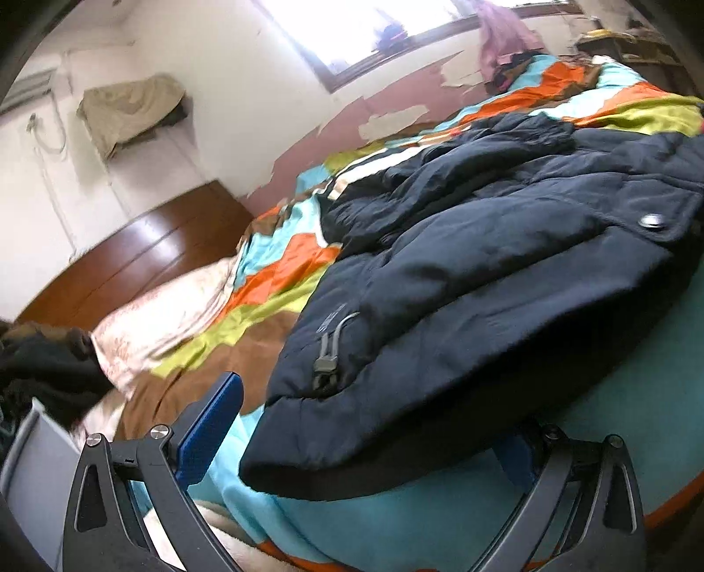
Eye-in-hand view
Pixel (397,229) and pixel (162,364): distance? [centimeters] around 52.5 cm
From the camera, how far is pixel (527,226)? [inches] around 3.5 in
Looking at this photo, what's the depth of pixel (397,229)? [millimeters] around 350 mm
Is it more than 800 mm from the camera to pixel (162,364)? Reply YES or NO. NO
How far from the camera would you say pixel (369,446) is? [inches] around 3.4 in
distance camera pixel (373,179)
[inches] around 20.2 in
